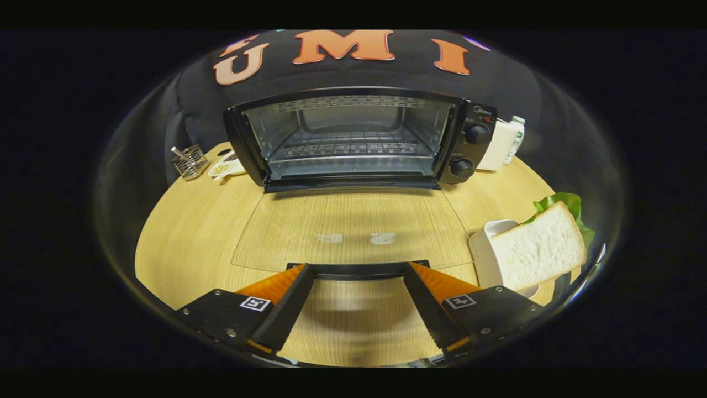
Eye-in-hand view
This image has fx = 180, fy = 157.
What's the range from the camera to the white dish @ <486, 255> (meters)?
Around 0.167 metres
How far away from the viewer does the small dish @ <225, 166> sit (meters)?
Around 0.388 metres
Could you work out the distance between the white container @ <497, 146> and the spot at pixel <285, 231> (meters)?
Around 0.433 metres
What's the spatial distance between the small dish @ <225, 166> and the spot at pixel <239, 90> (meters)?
Around 0.427 metres
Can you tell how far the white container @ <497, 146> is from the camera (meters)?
Around 0.268 metres
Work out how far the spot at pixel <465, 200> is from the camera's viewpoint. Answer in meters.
Around 0.280 metres
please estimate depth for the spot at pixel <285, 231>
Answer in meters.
Around 0.246 metres
